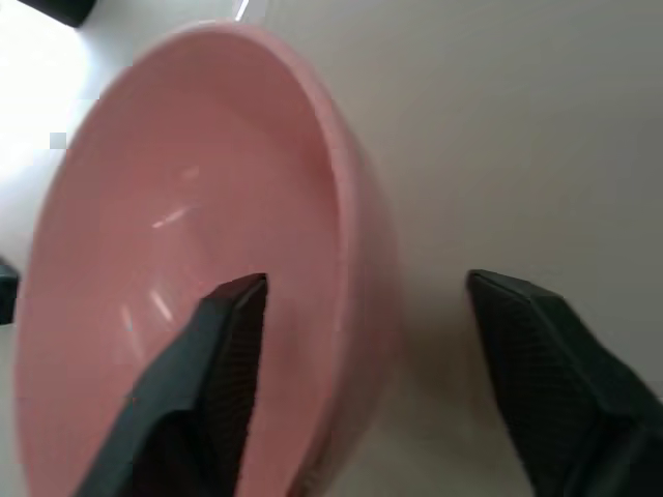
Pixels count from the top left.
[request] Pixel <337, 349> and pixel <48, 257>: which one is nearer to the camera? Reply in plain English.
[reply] Of the two, pixel <337, 349> and pixel <48, 257>, the one nearest the camera is pixel <337, 349>.
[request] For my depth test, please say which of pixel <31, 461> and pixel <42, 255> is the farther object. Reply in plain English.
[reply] Of pixel <31, 461> and pixel <42, 255>, the one sitting further away is pixel <42, 255>.
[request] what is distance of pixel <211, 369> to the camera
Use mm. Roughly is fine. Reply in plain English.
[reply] The range from the camera to pixel <211, 369> is 63 millimeters.
